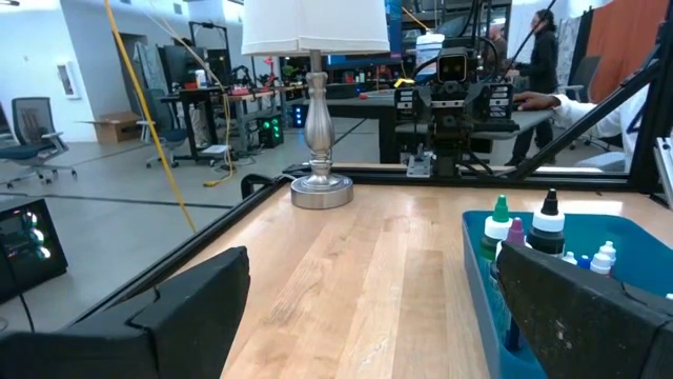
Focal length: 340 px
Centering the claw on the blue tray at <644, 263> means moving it 31.1 centimetres right and 13.6 centimetres down.
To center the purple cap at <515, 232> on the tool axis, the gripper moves 13.7 centimetres right and 7.2 centimetres down.
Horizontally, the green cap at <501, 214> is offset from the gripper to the right.
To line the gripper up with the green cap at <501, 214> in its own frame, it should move 14.6 centimetres right and 7.6 centimetres down.
